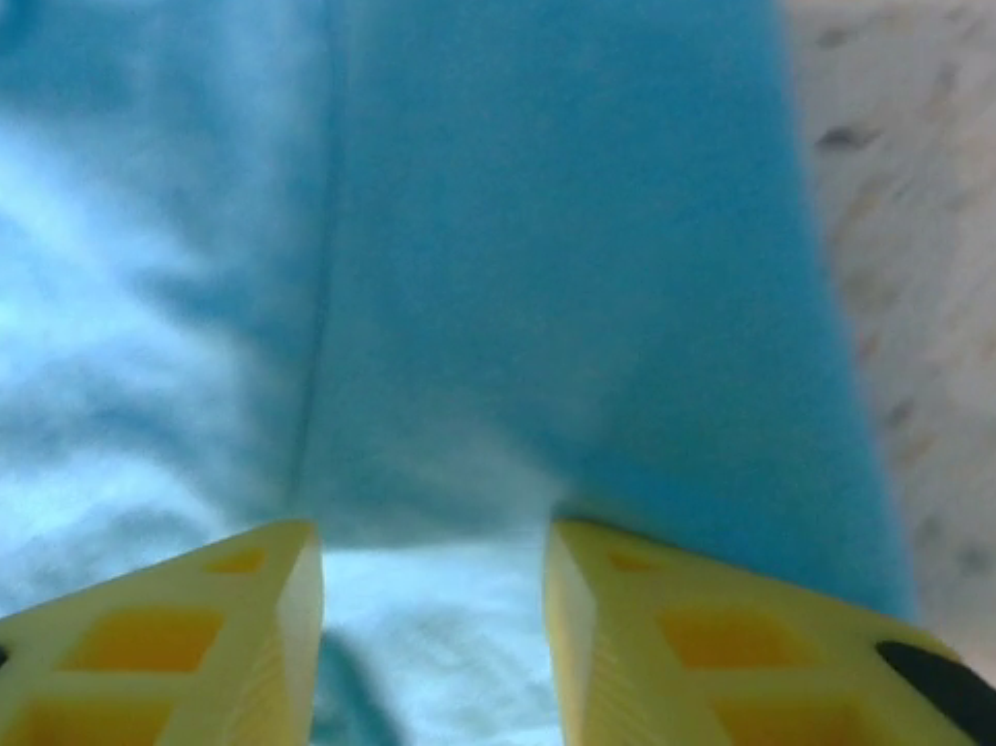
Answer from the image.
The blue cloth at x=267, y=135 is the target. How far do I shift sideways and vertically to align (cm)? 2.1 centimeters to the left; 4.0 centimeters up
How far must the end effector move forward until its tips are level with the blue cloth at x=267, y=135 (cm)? 3.3 centimeters
